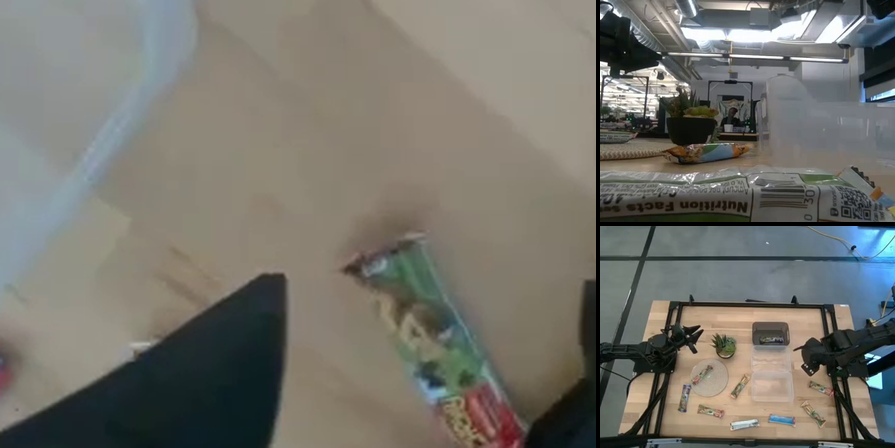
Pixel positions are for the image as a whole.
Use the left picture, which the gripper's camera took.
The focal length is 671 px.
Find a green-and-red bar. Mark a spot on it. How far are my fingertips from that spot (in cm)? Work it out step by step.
Where the fingertips would meet: pixel (441, 303), depth ≈ 10.9 cm
Green-and-red bar: pixel (438, 348), depth ≈ 30.1 cm
Ahead = object depth - fingertip depth = 30.1 - 10.9 = 19.2 cm
Right of the fingertips ≈ 1.8 cm
Down from the fingertips ≈ 5.3 cm
Total distance = √(ahead² + right² + down²) = √(19.2² + 1.8² + 5.3²) = 20.0 cm
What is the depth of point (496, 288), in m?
0.297
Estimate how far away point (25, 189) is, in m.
0.297
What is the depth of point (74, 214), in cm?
29.8
